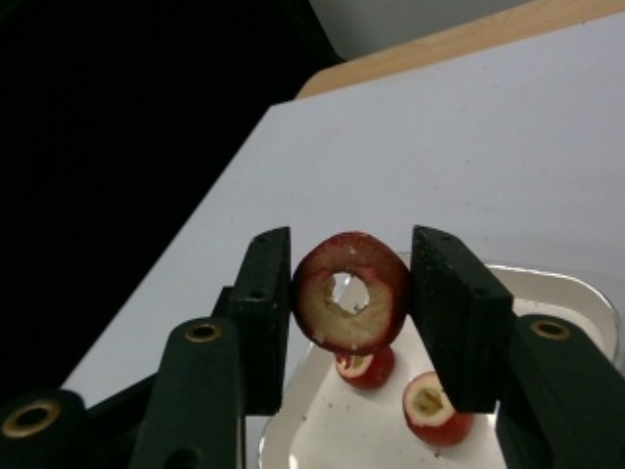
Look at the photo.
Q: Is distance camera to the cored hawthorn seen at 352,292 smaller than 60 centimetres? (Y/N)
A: Y.
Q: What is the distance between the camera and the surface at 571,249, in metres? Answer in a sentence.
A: Along the camera's viewing axis, the surface at 571,249 is 0.213 metres out.
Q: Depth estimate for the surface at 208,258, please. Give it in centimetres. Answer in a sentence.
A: Along the camera's viewing axis, the surface at 208,258 is 45.6 centimetres out.
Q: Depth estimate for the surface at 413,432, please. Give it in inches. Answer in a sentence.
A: In camera coordinates, the surface at 413,432 has a depth of 8.0 inches.
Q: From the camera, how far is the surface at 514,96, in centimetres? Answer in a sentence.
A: From where the picture was taken, the surface at 514,96 is about 30.9 centimetres away.
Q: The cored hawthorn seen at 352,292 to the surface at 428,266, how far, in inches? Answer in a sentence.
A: The 3D distance between the cored hawthorn seen at 352,292 and the surface at 428,266 comes to 7.5 inches.
